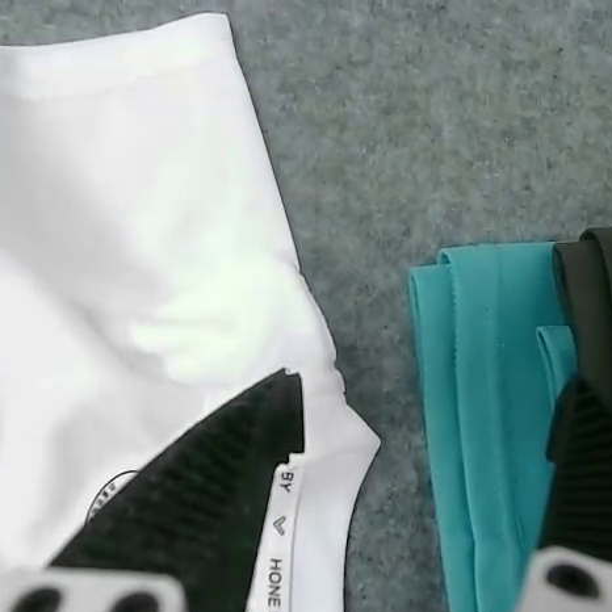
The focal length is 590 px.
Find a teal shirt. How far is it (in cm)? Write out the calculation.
Position in the image: (483, 393)
Opposite edges: (483, 245), (521, 579)
Span in pixels = sqrt((521 - 483)^2 + (579 - 245)^2) = 336 px
True span: about 10.0 cm
Depth = focal length * true span / span in pixels = 590 * 10.0 / 336 = 17.6 cm
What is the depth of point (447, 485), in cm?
17.7
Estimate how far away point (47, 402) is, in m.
0.176
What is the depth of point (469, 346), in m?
0.181
